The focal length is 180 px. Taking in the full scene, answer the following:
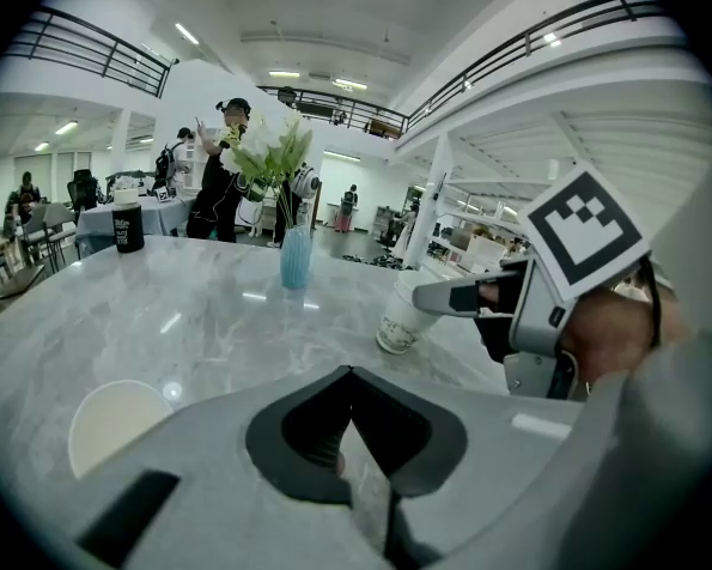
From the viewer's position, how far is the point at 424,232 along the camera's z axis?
2.694 metres

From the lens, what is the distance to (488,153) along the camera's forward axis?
2525 mm

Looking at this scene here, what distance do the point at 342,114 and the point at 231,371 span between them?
5.648 meters

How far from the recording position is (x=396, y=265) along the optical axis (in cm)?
272.2

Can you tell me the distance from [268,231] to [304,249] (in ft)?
11.086

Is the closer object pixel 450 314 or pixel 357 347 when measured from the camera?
pixel 450 314

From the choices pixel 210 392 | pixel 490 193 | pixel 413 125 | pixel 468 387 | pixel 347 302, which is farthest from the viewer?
pixel 413 125

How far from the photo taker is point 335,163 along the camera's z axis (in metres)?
4.396

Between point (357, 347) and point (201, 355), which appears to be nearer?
point (201, 355)

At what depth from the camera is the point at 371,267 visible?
0.571 metres

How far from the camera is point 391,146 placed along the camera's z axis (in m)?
4.039

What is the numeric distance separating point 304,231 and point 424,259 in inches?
114.65

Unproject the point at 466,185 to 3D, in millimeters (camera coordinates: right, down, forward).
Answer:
(1451, -1297, 1980)

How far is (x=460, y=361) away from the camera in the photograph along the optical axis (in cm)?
26.2

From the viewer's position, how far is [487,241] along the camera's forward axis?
154.6cm

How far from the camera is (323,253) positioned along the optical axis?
2917 millimetres

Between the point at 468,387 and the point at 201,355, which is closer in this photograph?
the point at 201,355

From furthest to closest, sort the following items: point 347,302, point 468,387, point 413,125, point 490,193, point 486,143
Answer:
point 413,125 > point 486,143 > point 490,193 > point 347,302 > point 468,387

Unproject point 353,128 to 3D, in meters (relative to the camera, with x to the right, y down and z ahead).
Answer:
(-0.043, -4.109, 3.849)

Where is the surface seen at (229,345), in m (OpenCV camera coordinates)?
(-0.153, 0.075, 0.188)

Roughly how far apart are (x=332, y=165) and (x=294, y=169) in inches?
204.39

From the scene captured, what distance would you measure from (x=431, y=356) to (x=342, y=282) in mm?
251

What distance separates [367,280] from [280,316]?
10.28 inches
